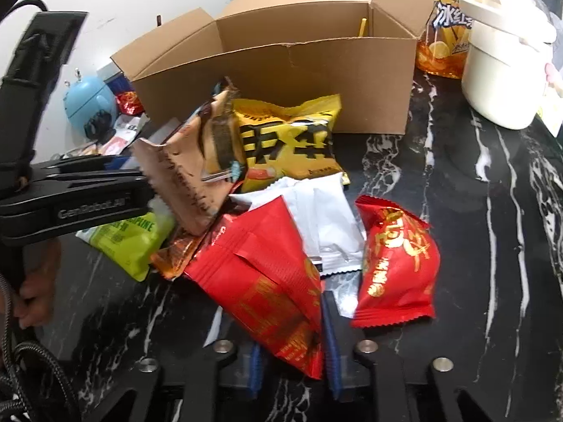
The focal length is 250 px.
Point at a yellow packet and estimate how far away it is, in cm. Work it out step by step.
Pixel: (288, 138)
Edge pixels: (234, 145), (332, 141)
Apparent span = √((332 − 234)² + (145 − 141)²) = 98 px
Actual span ≈ 6.1 cm
Depth = focal length × actual span ÷ apparent span = 250 × 6.1 ÷ 98 = 15.6 cm
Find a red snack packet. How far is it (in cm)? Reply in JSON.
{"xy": [268, 284], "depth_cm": 7.6}
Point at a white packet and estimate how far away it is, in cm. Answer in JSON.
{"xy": [325, 219], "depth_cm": 13.5}
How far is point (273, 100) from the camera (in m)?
0.172
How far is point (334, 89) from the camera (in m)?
0.160
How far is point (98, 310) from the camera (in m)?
0.144
